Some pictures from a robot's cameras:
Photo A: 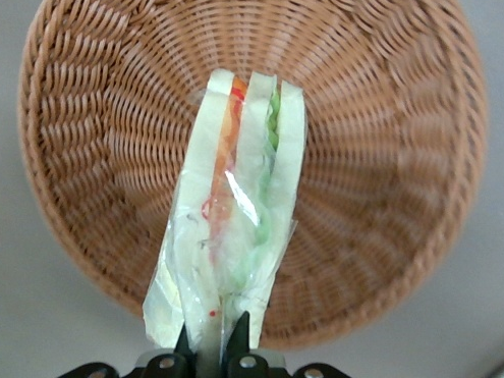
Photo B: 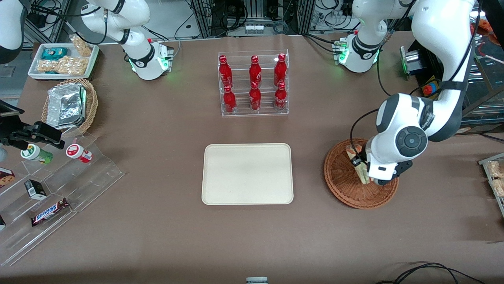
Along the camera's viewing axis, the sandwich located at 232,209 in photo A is 0.158 m out.
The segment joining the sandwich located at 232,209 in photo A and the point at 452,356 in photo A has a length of 0.272 m.
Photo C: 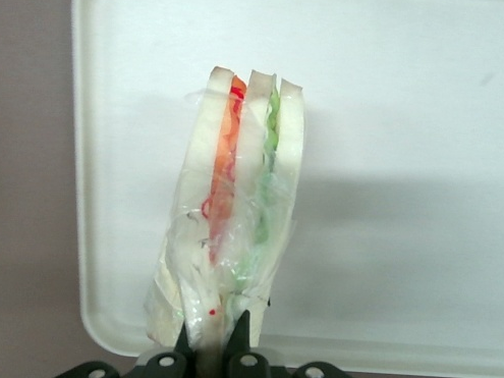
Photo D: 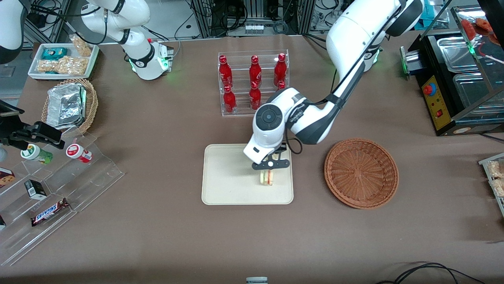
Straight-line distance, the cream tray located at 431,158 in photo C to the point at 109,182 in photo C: 0.216 m.
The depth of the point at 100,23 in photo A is 0.262 m.
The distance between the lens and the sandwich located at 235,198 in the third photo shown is 0.147 m.
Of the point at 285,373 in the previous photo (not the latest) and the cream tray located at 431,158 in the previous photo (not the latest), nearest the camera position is the point at 285,373 in the previous photo (not the latest).
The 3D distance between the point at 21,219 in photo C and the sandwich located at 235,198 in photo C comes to 0.203 m.
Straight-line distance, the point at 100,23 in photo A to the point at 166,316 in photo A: 0.201 m.
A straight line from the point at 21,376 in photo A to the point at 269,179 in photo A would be 0.413 m long.
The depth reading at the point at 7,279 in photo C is 0.284 m.
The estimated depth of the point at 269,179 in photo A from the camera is 0.165 m.
